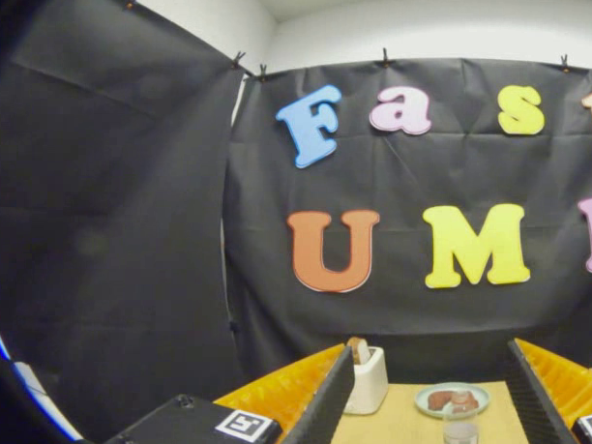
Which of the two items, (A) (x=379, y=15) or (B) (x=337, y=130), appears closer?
(B) (x=337, y=130)

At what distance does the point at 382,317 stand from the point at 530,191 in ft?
2.302

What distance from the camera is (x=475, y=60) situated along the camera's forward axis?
3.153ft

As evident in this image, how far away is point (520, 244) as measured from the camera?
79.3 centimetres

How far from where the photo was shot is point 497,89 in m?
0.906

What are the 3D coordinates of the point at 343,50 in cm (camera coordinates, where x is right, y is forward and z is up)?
(19.4, 175.7, 127.8)

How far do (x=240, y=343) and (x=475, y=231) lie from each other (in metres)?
0.969

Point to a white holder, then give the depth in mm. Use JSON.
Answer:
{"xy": [369, 379], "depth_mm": 667}

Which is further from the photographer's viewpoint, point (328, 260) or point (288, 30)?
point (288, 30)

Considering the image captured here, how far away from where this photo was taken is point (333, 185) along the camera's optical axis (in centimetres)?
108.3

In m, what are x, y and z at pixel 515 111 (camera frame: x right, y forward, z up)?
(0.759, 0.864, 0.485)

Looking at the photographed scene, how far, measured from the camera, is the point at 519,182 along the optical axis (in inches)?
32.60

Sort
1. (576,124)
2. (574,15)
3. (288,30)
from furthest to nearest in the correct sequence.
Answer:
1. (288,30)
2. (574,15)
3. (576,124)

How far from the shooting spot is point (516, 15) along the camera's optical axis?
3.983 ft

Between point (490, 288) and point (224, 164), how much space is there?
1097 millimetres

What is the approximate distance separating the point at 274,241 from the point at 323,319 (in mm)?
348

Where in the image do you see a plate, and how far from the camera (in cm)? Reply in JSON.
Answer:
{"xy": [422, 403], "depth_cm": 67.0}

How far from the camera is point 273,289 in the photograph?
1.071 metres

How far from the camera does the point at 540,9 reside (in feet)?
3.704
